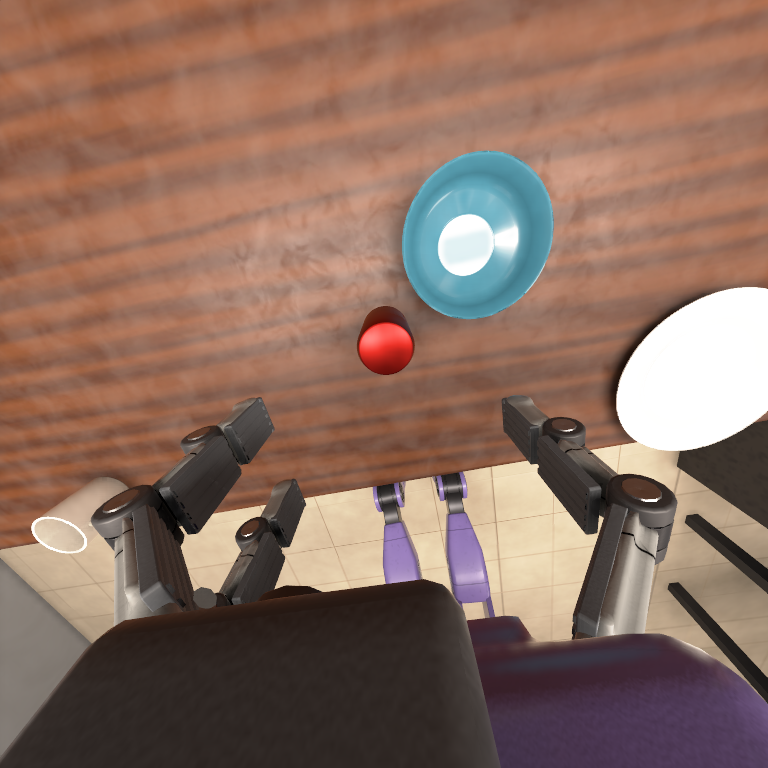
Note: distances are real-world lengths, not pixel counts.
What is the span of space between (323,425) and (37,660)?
3023mm

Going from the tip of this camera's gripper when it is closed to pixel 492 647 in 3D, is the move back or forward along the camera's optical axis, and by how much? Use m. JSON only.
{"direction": "back", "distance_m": 0.114}

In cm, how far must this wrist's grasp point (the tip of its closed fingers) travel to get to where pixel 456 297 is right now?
28.5

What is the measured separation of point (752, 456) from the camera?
3.649 ft

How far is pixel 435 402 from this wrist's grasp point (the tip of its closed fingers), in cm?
31.7

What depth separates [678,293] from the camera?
0.393 meters

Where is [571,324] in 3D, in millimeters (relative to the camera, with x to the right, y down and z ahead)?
(272, -86, 409)

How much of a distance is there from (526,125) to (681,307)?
0.328 metres

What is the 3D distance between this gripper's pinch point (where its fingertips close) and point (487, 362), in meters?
0.326

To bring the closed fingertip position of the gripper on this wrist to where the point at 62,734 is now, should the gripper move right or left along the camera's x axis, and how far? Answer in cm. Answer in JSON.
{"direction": "left", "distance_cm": 2.4}

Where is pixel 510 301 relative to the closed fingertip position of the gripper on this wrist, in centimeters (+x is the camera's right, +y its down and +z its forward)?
(15.1, -13.1, 19.5)

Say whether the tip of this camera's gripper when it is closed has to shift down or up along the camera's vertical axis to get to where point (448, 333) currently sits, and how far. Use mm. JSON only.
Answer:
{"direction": "up", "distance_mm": 104}

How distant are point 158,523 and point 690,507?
2.402 metres

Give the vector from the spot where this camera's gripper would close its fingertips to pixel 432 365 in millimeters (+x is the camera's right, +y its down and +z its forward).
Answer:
(71, -58, 282)

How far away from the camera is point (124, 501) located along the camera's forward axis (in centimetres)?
8.1

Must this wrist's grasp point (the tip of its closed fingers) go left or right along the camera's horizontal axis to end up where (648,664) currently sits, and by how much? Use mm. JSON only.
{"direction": "right", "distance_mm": 24}

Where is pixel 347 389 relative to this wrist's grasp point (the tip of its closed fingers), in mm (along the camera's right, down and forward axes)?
(-62, -21, 298)

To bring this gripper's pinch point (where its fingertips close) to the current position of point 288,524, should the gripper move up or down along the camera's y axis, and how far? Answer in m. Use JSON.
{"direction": "down", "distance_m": 0.044}

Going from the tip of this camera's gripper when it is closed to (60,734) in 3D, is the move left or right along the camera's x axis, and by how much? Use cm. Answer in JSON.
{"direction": "left", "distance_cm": 2.4}

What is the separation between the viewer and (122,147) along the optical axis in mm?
331
